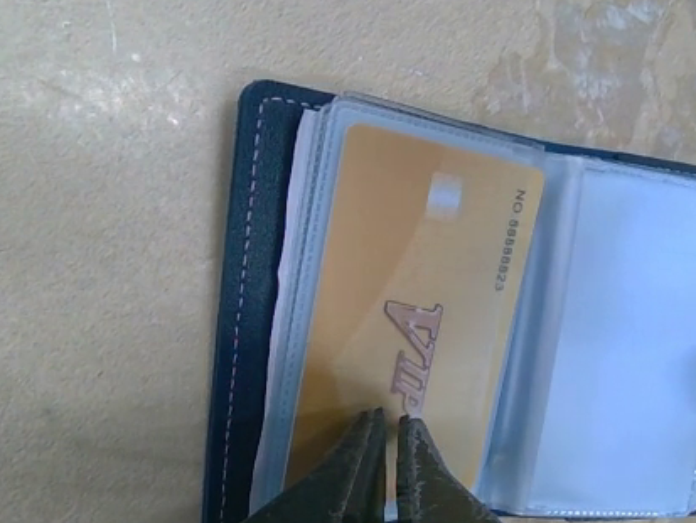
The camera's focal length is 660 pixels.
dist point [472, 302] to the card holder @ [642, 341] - 58 mm.
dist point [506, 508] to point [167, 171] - 120 mm.
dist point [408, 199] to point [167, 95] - 51 mm.
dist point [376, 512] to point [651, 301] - 115 mm.
